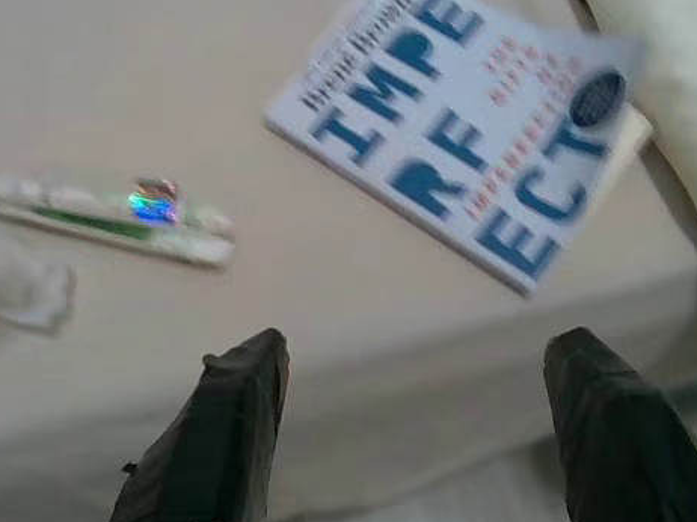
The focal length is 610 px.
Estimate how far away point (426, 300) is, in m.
0.335
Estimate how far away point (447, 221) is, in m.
0.344
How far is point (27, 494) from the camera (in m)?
0.344
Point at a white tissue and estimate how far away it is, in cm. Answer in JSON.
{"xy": [26, 287], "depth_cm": 32.3}
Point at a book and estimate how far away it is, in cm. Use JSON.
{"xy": [471, 115], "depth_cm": 36.1}
